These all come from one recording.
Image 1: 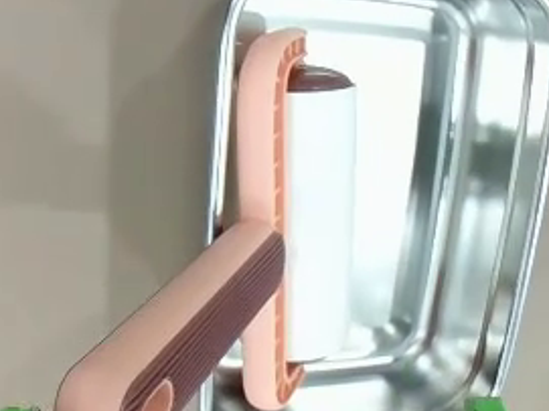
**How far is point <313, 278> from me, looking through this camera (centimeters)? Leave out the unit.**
25.8

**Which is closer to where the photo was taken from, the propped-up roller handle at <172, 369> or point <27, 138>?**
propped-up roller handle at <172, 369>

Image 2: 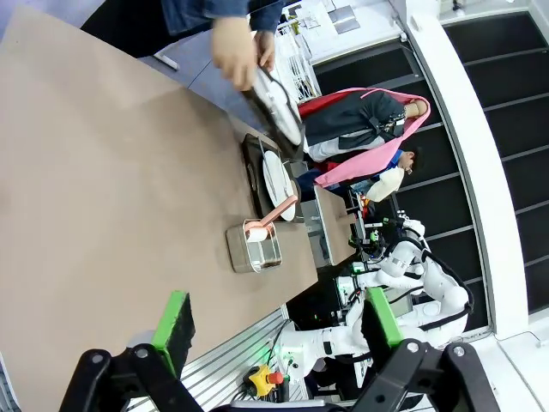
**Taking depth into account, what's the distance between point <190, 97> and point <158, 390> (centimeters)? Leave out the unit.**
73.3

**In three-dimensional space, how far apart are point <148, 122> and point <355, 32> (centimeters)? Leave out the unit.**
520.3

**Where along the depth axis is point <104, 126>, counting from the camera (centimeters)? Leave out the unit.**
44.2

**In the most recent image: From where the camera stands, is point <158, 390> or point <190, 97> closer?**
point <158, 390>

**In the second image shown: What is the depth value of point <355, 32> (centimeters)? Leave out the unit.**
459.4

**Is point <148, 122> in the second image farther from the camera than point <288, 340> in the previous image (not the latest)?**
Yes

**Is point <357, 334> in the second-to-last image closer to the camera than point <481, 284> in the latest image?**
Yes

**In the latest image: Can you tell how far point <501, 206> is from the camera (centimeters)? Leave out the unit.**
372.8

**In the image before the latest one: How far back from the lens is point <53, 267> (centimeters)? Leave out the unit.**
27.6

